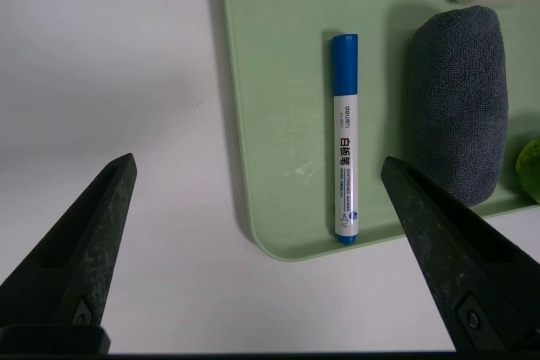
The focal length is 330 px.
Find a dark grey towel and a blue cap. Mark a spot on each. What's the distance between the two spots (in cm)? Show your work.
Dark grey towel: at (455, 117), depth ≈ 20.7 cm
Blue cap: at (346, 41), depth ≈ 20.8 cm
Offset across the image ≈ 8.4 cm
Depth offset = 20.8 - 20.7 = 0.1 cm
Straight-line distance = √(offset across the image² + depth offset²) = √(8.4² + 0.1²) = 8.4 cm
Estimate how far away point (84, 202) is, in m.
0.09
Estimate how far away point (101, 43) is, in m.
0.20
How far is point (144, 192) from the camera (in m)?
0.22
